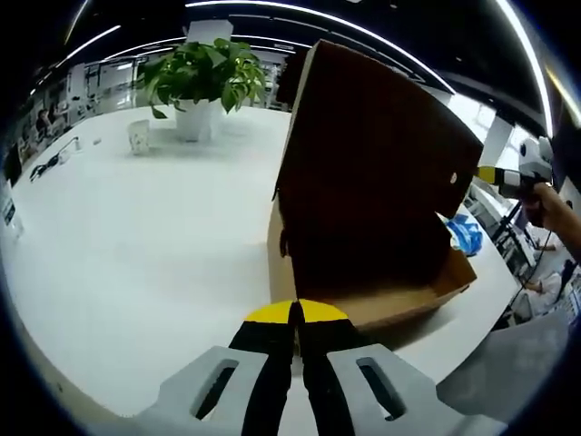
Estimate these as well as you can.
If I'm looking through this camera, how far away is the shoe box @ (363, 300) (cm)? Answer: 22.4
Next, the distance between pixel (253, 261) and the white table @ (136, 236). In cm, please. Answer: 18.5
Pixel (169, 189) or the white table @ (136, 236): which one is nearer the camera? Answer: white table @ (136, 236)
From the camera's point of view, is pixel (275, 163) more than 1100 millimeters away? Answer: no
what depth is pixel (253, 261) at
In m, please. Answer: 0.241
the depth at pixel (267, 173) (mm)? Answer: 411
